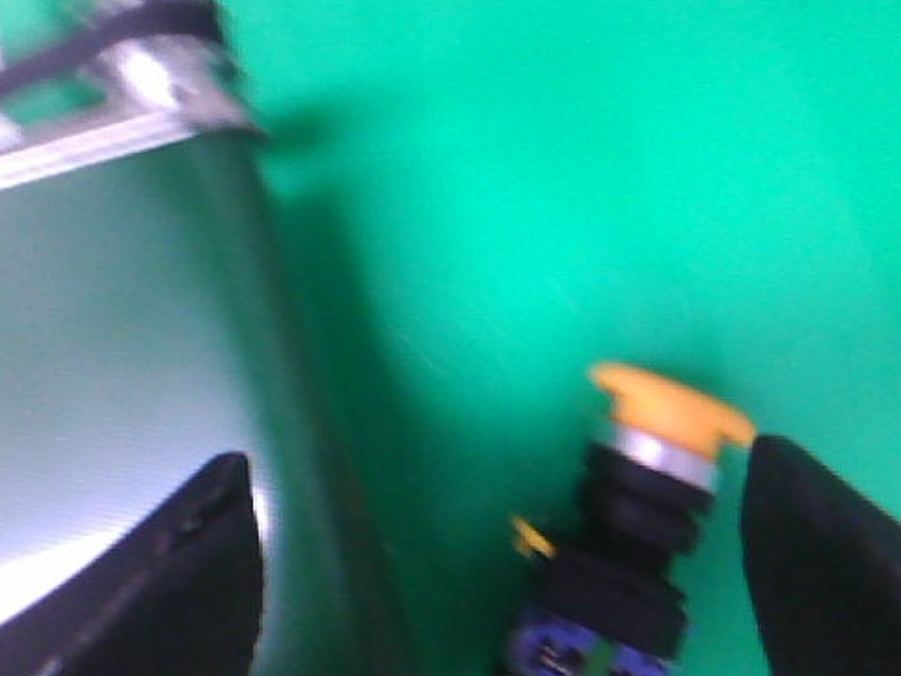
Question: How far vertically does the button near (635,548) sit from the gripper's forward line, in the gripper's own frame?
Answer: 5.1 cm down

Question: Which way is the green tray near (650,120) from the fingertips, left or right, and how far?
Answer: 3.7 cm to the right

Question: Check whether the button near (635,548) lies right of the TCP. Write 1 for yes and 0 for no.
Answer: 1

Question: Estimate the camera's range to the button near (635,548).
Answer: 19.1 cm

Question: From the tips of the fingers, how far forward along the approach axis is the green tray near (650,120)?
Answer: 14.4 cm

